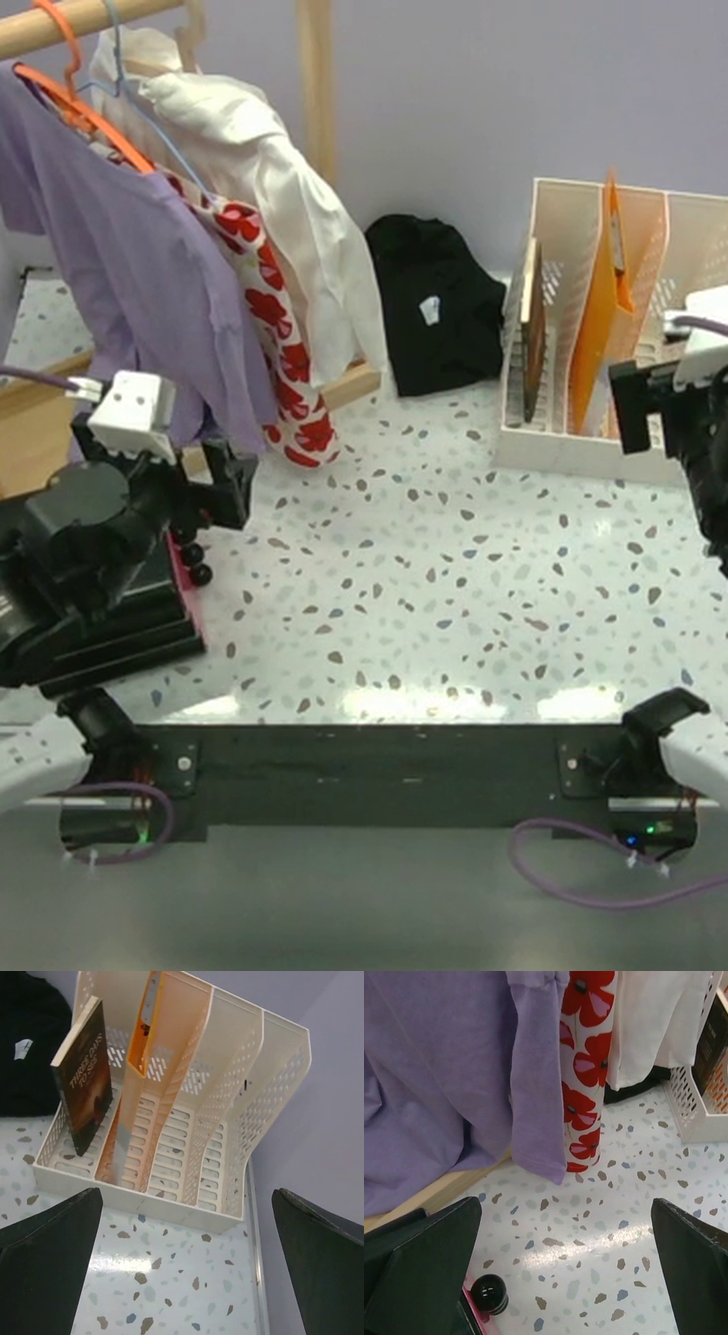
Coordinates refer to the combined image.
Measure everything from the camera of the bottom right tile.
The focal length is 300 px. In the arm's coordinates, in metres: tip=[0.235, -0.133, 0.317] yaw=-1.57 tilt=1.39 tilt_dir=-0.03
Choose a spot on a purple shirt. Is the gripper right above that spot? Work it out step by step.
Purple shirt: at (433, 1070)
Going straight down, the gripper lands at: (539, 1286)
Error right in the picture ≈ -0.119 m
Error up in the picture ≈ 0.152 m
Picture right, in the arm's axes = (cos(yaw), sin(yaw)) = (cos(-1.57), sin(-1.57)) = (0.001, -1.000)
Picture up, in the arm's axes = (-sin(yaw), cos(yaw)) = (1.000, 0.001)
Move = error right * picture right + error up * picture up = -0.119 * (0.001, -1.000) + 0.152 * (1.000, 0.001) = (0.152, 0.119) m
Target = tip + move = (0.235, -0.133) + (0.152, 0.119) = (0.387, -0.014) m
Length of the move = sqrt(0.152^2 + 0.119^2) = 0.193 m
Lined up (within 0.02 m)? 0.193 >= 0.02, so no
